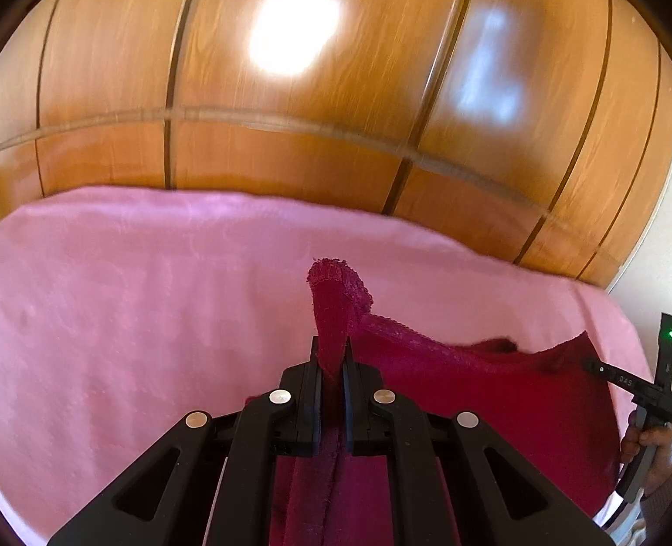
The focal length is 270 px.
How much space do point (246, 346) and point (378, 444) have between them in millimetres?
169

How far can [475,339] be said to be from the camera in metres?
0.280

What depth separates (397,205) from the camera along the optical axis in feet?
1.466

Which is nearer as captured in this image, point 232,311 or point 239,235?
point 232,311

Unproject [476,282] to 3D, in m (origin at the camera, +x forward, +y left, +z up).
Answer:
(0.372, -0.217, -0.014)

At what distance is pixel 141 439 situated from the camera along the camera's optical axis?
0.120m

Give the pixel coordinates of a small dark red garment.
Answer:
(484, 380)

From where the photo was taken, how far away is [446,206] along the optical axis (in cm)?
45.2

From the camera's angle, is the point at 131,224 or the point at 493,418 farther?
the point at 131,224

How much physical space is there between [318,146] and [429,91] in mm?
194

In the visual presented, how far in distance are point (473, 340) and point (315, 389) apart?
0.263 metres

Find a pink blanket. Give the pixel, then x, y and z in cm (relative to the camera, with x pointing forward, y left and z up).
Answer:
(136, 315), at (18.9, 17.9, -3.8)

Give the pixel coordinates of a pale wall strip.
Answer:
(667,249)

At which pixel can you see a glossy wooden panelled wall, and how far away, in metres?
(288, 119), 0.339 metres

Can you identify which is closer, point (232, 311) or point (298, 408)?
point (298, 408)

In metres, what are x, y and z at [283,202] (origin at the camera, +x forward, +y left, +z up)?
(0.385, 0.079, 0.105)

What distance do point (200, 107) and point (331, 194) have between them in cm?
25.6

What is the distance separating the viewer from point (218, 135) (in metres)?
0.337

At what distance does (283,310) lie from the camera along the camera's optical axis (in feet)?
0.801

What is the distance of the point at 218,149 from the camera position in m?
0.352

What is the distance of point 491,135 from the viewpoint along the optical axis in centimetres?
36.1
